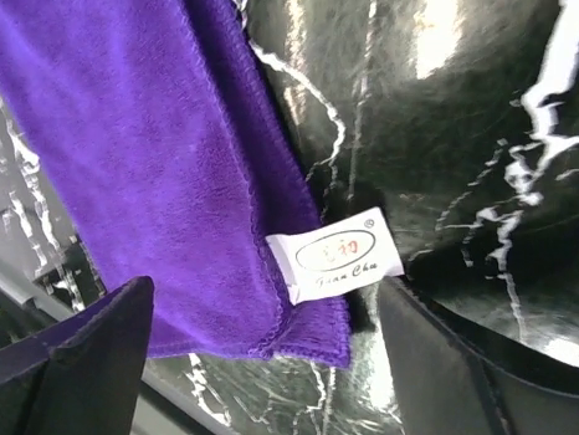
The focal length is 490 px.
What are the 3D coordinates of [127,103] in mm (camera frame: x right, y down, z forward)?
(-59, -42, 176)

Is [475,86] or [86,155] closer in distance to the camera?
[475,86]

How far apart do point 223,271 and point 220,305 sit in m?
0.02

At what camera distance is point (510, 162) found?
0.369 ft

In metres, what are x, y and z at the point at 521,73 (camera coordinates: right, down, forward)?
(0.048, -0.030, 0.103)

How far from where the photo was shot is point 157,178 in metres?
0.19

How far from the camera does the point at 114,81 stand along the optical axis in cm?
17.4

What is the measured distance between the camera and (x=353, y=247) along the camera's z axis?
0.474 feet

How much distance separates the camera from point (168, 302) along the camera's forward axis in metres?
0.23

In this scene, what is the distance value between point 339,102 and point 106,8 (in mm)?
89

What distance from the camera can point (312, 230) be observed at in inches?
5.96

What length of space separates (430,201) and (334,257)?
0.109 feet

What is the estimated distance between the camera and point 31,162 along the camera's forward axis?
0.885 feet

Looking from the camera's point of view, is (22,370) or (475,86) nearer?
(22,370)

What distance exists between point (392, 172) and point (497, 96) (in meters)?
0.03

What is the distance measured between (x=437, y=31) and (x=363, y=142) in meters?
0.04

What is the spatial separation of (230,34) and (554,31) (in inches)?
3.21

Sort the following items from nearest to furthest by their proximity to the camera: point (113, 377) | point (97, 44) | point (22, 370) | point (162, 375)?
1. point (22, 370)
2. point (113, 377)
3. point (97, 44)
4. point (162, 375)

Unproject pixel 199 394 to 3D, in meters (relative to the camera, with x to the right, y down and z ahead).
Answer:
(-0.052, 0.102, 0.277)

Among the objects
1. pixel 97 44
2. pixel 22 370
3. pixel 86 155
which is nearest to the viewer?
pixel 22 370

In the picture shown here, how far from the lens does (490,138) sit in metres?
0.11

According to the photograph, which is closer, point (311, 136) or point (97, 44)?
point (311, 136)

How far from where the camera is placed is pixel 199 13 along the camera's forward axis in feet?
0.47
